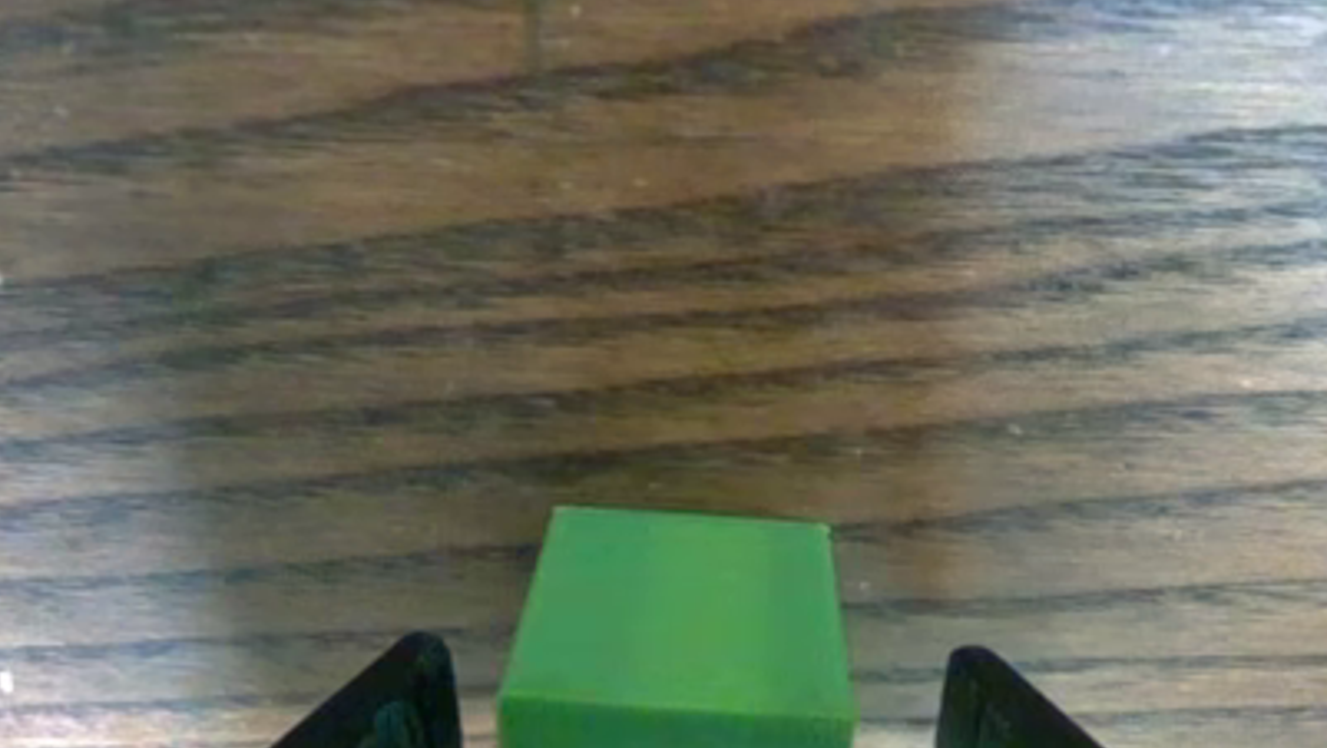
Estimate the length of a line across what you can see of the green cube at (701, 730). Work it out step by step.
Real size ~ 2.5 cm
Edge pixels: (500, 722), (850, 737)
Size in pixels = sqrt((850 - 500)**2 + (737 - 722)**2) = 350 px
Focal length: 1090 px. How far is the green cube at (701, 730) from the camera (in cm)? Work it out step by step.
Depth = focal length * real size / size in pixels = 1090 * 2.5 / 350 = 7.8 cm
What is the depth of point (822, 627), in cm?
8.6
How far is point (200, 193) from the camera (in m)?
0.090
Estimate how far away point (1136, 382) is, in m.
0.094
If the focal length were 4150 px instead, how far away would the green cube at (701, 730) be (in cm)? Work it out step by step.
Depth = focal length * real size / size in pixels = 4150 * 2.5 / 350 = 29.6 cm
